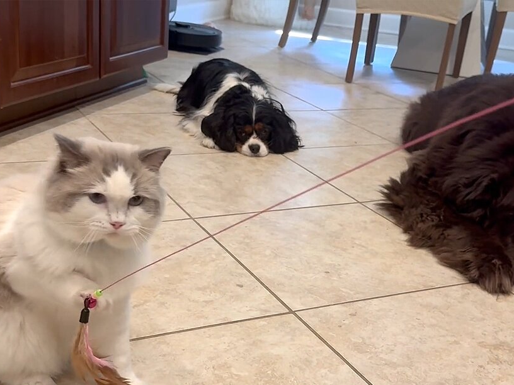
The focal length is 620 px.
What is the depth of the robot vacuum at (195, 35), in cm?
468.0
